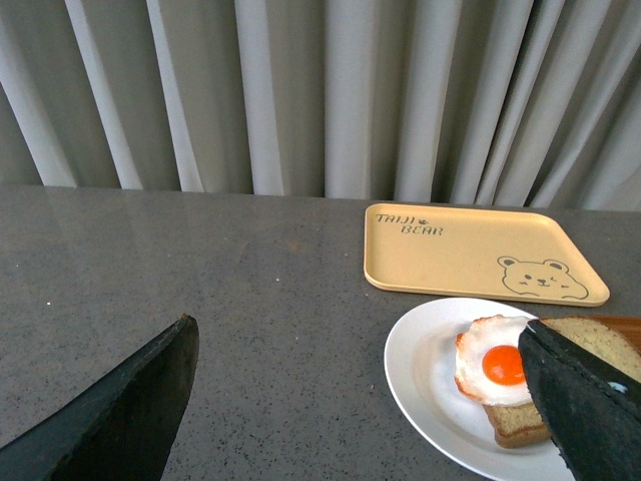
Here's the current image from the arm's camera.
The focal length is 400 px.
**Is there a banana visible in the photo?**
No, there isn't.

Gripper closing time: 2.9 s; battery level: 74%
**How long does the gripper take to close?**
2.9 s

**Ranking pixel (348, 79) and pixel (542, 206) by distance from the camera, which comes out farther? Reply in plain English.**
Out of pixel (348, 79) and pixel (542, 206), the one further from the camera is pixel (542, 206).

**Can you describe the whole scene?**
A dark grey table stands in front of pale grey curtains. On its right side are a white plate holding a fried egg and a slice of bread, and a light yellow tray printed with a bear face. Two dark gripper fingers reach in from the lower left and lower right.

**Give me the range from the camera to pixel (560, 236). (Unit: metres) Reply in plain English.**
The camera is separated from pixel (560, 236) by 0.600 m.

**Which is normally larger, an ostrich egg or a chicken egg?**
An ostrich egg

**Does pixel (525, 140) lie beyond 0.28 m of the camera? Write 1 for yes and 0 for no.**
1

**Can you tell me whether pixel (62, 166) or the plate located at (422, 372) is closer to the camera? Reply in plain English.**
The nearer to the camera, of pixel (62, 166) and the plate located at (422, 372), is the plate located at (422, 372).

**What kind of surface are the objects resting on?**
A dark grey, speckled tabletop

